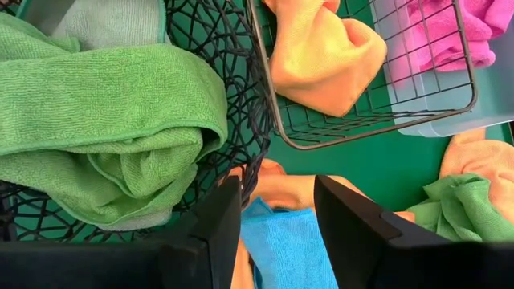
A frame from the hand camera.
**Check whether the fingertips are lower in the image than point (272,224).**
No.

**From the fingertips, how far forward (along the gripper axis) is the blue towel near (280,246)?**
13.3 cm or so.

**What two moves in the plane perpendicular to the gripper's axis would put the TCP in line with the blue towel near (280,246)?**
It's 1.7 cm right and 15.1 cm down in the gripper's frame.

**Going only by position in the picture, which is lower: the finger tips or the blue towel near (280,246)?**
The blue towel near (280,246) is lower in the picture.

